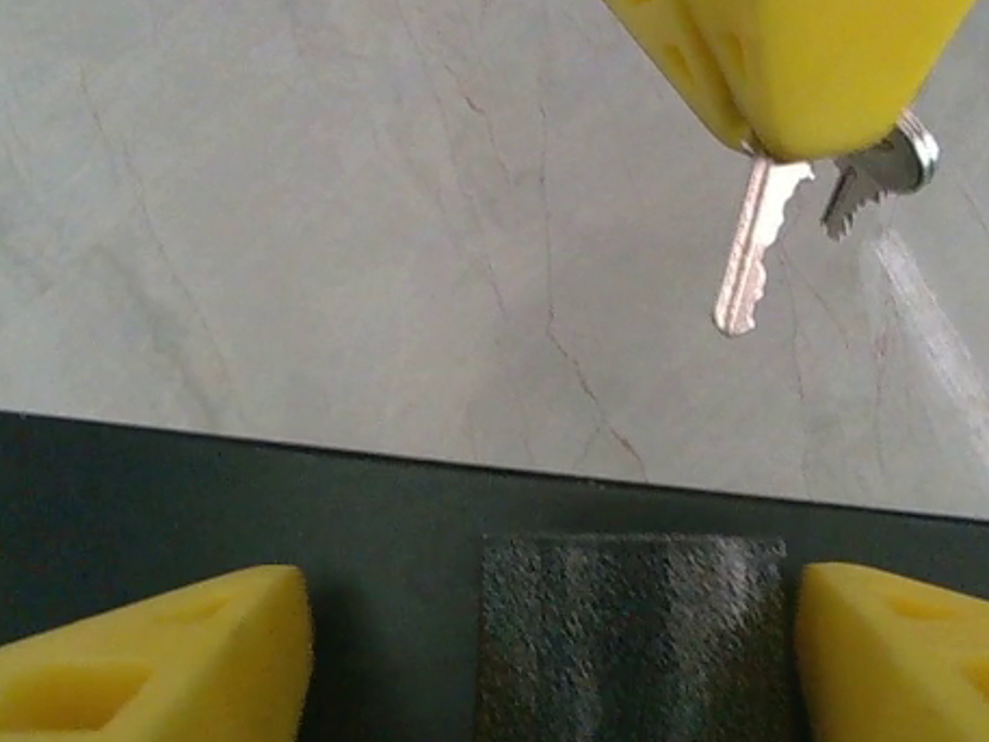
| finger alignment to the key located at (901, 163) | right by 4.4 cm / up by 4.0 cm |
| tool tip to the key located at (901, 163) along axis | 3.6 cm |
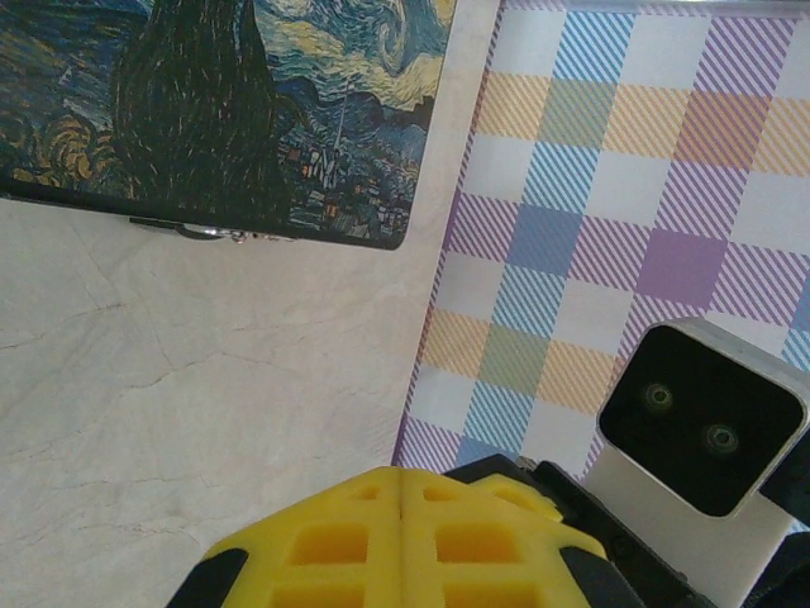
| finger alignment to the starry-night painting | left by 4.5 cm / up by 5.5 cm |
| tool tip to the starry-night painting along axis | 12.0 cm |
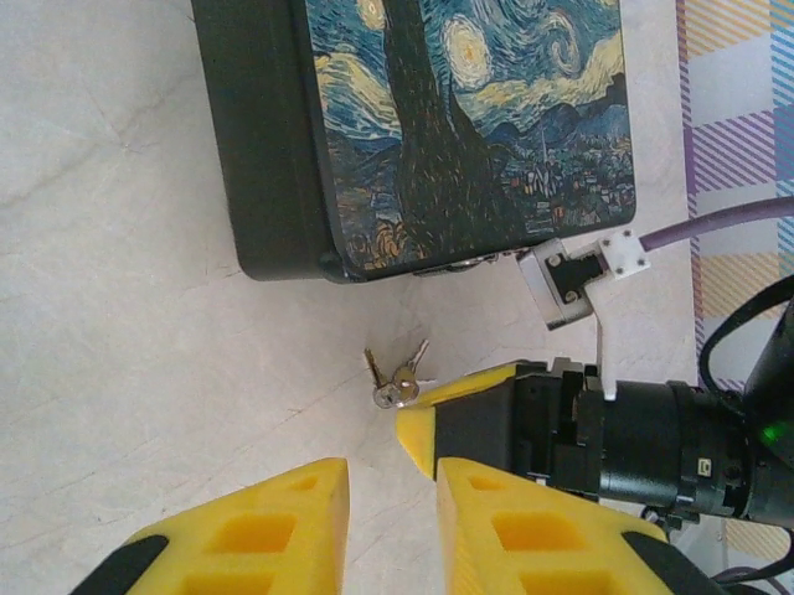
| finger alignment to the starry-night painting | right by 3.8 cm / up by 5.1 cm |
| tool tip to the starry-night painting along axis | 16.2 cm |
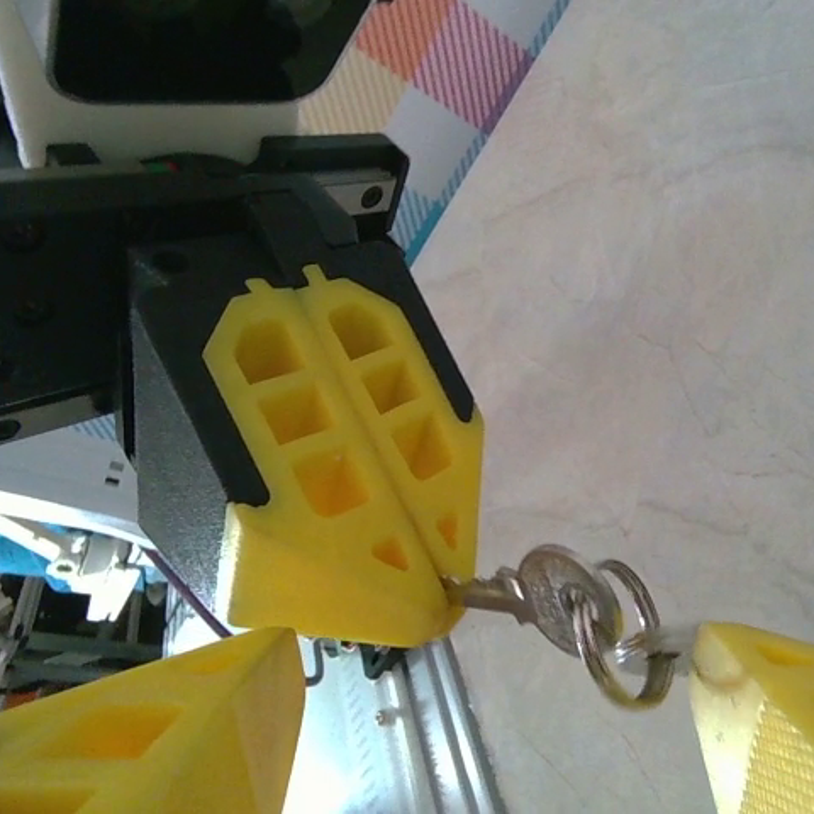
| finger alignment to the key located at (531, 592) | right by 0.6 cm / up by 0.2 cm |
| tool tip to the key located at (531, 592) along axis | 1.1 cm |
